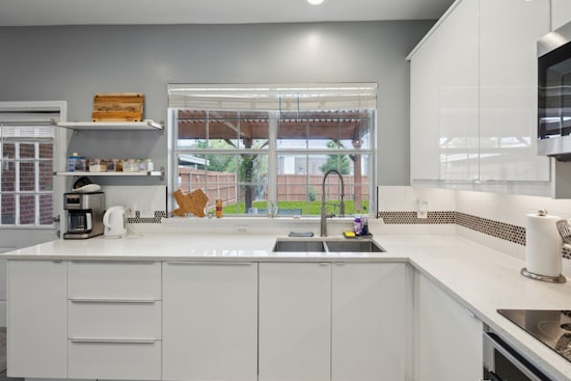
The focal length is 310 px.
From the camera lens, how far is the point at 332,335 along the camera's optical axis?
1.89 metres

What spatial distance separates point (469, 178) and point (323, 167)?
4.35 ft

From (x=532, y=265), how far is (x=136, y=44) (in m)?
3.16

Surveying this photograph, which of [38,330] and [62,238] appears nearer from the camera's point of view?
[38,330]

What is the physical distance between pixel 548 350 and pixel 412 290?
1023 mm

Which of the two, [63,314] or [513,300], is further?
[63,314]

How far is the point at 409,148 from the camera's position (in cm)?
253

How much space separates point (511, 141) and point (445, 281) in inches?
26.8

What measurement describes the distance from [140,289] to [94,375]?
624mm

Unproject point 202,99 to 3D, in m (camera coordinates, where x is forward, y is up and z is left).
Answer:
(2.61, 0.78, 0.69)

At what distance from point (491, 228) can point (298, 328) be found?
143 cm

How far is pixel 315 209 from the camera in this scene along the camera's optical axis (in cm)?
276

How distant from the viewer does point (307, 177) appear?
276 centimetres

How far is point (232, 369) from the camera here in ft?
6.38

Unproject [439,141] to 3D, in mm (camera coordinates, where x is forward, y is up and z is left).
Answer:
(1938, 317, -1001)

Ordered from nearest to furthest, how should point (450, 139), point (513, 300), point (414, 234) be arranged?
point (513, 300)
point (450, 139)
point (414, 234)

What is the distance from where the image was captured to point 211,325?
1.94m

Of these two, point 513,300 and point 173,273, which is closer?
point 513,300

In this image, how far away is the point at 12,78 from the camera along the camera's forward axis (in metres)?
2.73

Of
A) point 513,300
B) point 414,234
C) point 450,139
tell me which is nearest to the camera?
point 513,300

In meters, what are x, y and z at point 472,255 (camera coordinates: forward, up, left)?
(1.85, -0.40, -1.15)

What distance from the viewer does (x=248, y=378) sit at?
194cm

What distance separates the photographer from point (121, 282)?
6.46 feet
